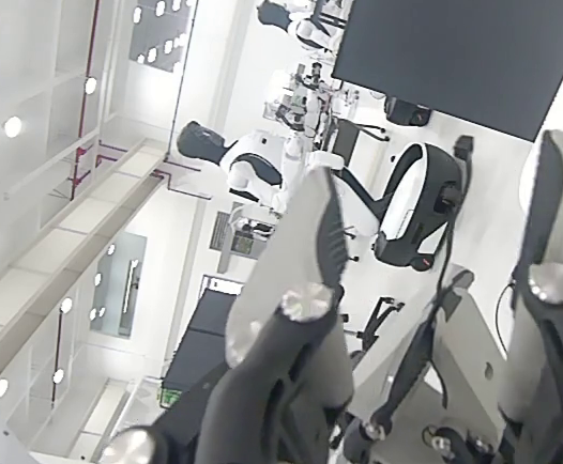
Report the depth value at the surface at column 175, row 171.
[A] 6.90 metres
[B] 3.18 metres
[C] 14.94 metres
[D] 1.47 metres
[A] 6.90 metres
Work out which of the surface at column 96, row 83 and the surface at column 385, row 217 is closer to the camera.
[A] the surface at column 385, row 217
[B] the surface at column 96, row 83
[A] the surface at column 385, row 217
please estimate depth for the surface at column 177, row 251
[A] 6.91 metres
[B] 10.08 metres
[A] 6.91 metres
